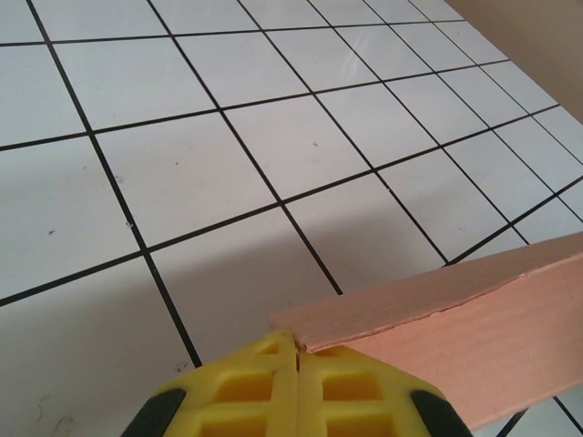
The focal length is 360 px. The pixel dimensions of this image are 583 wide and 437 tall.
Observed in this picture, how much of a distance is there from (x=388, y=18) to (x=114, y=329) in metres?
0.508

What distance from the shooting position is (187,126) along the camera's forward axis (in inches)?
10.93

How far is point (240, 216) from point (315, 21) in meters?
0.301

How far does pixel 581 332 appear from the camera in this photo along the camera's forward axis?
135mm

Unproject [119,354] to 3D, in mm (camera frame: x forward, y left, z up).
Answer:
(182, 87, -68)

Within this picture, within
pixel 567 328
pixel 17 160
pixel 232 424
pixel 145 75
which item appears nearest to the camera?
pixel 232 424

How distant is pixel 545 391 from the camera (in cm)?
12.7

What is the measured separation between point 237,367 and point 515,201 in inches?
14.58

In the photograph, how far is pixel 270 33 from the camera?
38.3cm

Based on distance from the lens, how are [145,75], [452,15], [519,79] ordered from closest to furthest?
[145,75], [519,79], [452,15]

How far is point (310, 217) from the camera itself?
0.875 feet

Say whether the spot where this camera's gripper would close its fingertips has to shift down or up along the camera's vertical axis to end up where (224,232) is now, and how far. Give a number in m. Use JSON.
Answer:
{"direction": "up", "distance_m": 0.026}

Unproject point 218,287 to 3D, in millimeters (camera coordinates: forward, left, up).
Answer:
(217, 43, -40)

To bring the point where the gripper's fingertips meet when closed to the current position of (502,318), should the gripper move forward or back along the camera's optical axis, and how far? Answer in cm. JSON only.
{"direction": "forward", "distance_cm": 3.2}

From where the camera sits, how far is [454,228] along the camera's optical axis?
30.7 cm

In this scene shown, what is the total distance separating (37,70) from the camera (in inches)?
10.34

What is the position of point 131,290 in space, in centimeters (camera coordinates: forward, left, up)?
(20.1, 8.8, -3.9)

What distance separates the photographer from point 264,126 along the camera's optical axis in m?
0.304

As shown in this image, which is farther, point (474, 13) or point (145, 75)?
point (474, 13)

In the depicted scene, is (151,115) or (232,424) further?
(151,115)

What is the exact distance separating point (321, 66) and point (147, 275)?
0.930 ft

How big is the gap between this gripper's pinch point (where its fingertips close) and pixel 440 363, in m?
0.052

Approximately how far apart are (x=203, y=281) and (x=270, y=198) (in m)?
0.081

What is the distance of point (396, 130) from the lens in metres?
0.358

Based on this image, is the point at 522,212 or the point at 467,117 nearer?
the point at 522,212

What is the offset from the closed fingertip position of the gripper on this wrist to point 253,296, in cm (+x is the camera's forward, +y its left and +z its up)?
(12.7, 2.3, -1.2)

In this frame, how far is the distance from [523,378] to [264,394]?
10.2 centimetres
